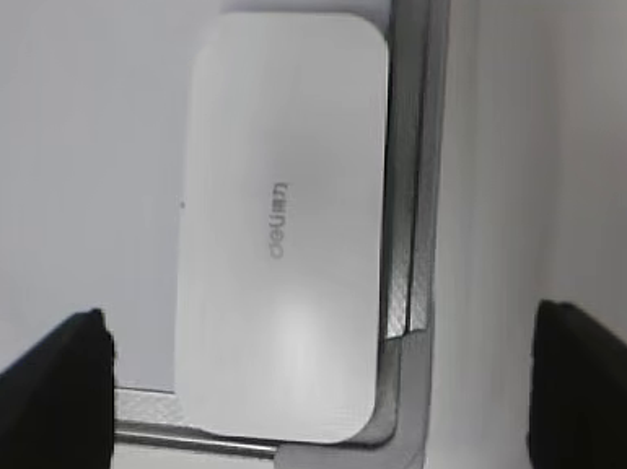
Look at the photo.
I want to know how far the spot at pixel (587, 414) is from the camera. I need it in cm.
10.0 cm, roughly.
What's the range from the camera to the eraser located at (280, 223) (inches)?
9.5 in from the camera.
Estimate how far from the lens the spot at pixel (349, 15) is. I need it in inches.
Around 10.5 in.
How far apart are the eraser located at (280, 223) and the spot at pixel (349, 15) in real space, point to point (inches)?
About 3.1 in apart.
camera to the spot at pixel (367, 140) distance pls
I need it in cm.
It's about 24.0 cm away.
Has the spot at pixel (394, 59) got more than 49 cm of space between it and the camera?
No
